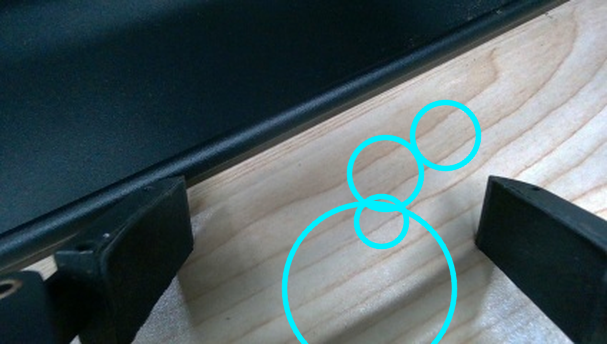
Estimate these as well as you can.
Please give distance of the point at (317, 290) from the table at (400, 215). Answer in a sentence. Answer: A string stretched from the point at (317, 290) to the table at (400, 215) would measure 0.044 metres.
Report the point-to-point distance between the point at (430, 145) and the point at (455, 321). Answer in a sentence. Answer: Between the point at (430, 145) and the point at (455, 321), the distance is 0.070 metres.
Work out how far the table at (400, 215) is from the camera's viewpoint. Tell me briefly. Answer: The depth at the table at (400, 215) is 0.126 metres.
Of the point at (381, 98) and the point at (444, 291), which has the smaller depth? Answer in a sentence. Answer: In the comparison between the point at (381, 98) and the point at (444, 291), the closer to the camera is the point at (444, 291).
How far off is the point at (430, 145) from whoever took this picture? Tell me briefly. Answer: The point at (430, 145) sits 0.133 metres from the camera.
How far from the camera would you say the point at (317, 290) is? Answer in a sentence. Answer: In this image, the depth of the point at (317, 290) is roughly 0.118 metres.
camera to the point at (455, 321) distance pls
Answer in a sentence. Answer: Along the camera's viewing axis, the point at (455, 321) is 0.115 metres out.
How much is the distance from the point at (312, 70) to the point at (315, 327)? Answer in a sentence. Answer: The vector from the point at (312, 70) to the point at (315, 327) has a length of 0.103 metres.
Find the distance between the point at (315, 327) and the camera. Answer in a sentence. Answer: The z-distance from the camera to the point at (315, 327) is 0.115 metres.
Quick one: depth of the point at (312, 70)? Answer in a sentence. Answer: Relative to the camera, the point at (312, 70) sits at a depth of 0.134 metres.
